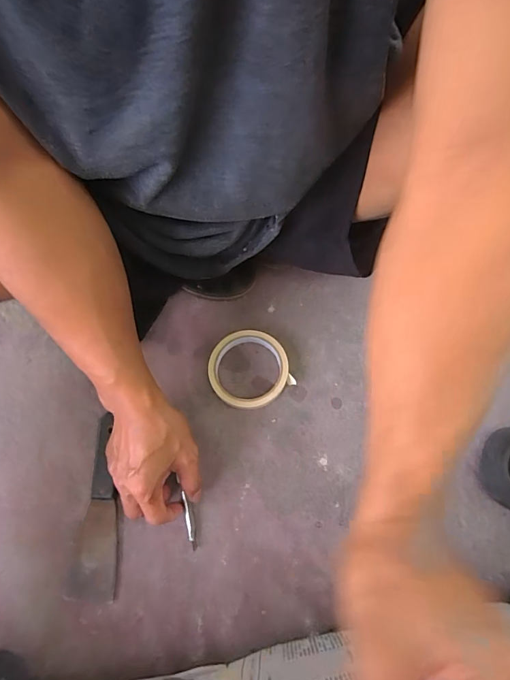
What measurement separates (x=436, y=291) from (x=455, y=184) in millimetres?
55

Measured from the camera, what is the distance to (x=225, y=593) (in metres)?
0.389

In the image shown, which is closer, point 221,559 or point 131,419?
point 131,419

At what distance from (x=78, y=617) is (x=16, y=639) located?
0.064m

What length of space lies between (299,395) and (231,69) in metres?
0.325

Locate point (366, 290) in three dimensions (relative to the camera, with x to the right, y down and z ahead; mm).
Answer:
(142, -60, 503)

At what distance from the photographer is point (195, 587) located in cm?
38.9

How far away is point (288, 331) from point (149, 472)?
236 mm

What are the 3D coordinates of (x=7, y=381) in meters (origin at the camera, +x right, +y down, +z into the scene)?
(-0.304, 0.053, 0.469)

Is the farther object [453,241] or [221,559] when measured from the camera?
[221,559]

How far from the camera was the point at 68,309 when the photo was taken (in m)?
0.308

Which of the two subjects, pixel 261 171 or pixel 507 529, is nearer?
pixel 261 171

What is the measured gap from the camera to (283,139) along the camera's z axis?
0.260 meters

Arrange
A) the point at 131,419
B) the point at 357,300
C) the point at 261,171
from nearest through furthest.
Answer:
the point at 261,171
the point at 131,419
the point at 357,300

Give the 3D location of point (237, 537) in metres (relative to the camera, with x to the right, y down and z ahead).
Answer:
(-0.019, 0.220, 0.411)

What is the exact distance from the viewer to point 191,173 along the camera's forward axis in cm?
30.8

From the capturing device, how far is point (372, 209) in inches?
14.51

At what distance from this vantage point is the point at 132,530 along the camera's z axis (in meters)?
0.413

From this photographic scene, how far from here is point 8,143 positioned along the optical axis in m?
0.259

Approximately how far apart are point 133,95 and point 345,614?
0.312 m

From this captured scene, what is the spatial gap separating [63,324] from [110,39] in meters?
0.194

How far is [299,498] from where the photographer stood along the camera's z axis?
422 millimetres

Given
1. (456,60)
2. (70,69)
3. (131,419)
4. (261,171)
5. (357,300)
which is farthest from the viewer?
(357,300)
